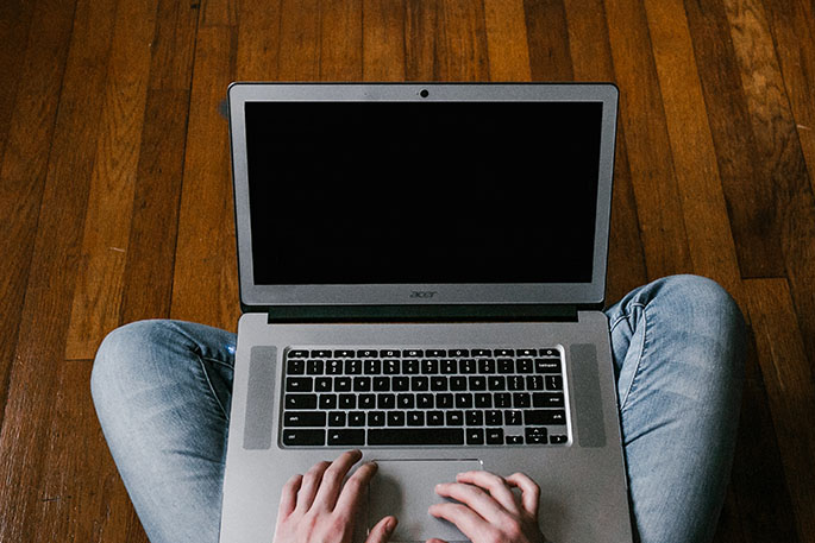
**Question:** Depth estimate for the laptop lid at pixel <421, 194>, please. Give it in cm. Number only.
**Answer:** 118.2

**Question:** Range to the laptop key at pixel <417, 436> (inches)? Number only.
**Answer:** 46.0

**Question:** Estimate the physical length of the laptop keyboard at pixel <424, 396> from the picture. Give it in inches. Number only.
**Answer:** 11.0

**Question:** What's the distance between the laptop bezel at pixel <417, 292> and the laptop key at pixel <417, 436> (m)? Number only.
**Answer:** 0.146

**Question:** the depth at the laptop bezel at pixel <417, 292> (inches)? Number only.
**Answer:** 47.6

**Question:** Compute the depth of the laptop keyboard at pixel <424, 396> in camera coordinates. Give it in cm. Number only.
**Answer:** 118.9

